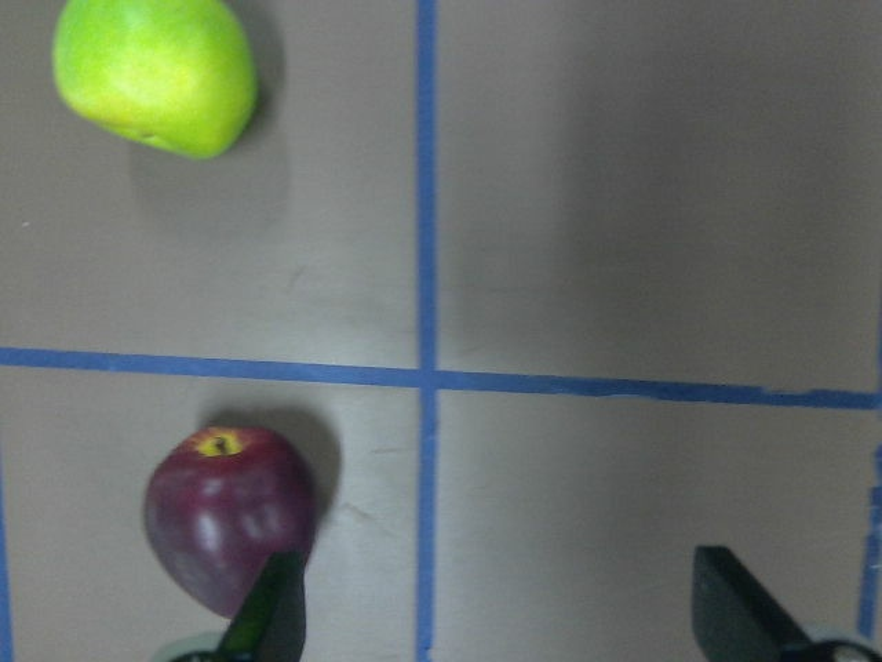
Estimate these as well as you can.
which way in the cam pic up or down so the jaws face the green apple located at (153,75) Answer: up
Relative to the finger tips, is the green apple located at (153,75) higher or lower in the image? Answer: higher
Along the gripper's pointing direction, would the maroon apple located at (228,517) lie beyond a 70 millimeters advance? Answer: yep
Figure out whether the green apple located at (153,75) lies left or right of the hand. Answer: left
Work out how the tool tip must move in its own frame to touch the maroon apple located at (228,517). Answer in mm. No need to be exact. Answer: left: 111 millimeters, down: 40 millimeters, forward: 123 millimeters
